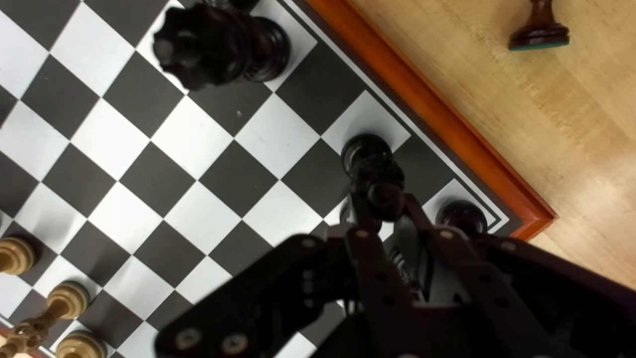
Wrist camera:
From the camera, how far is pixel 584,138? Answer: about 24.0 cm
If I'm looking through this camera, how far away is pixel 395,343? Answer: about 7.1 cm
Depth estimate for pixel 451,165, please. Answer: about 23.1 cm
